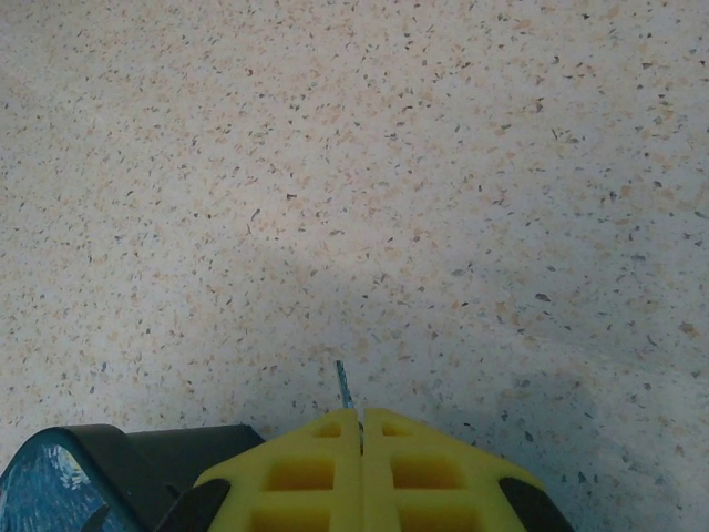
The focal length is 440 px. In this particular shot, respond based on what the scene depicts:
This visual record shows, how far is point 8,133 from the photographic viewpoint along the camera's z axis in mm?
296

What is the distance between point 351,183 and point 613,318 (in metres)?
0.107

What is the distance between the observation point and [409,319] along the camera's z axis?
0.511ft

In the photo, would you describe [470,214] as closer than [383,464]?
No

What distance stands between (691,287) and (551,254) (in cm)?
4.0

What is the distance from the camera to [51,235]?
0.811ft

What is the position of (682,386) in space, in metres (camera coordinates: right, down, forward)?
(0.092, 0.033, 0.121)

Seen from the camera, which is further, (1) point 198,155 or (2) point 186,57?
(2) point 186,57

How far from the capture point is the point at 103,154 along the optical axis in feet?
0.820

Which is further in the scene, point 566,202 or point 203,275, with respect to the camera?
point 203,275

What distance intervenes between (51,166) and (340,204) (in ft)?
0.673

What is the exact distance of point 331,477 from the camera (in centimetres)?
7.1

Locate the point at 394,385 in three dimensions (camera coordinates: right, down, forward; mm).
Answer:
(14, 40, 151)

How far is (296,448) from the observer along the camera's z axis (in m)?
0.074

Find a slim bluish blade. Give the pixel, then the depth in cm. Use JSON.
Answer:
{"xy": [343, 384], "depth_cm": 15.6}

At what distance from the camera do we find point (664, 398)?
12.2 centimetres

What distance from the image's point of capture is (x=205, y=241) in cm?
20.2

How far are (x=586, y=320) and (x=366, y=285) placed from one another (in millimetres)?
76
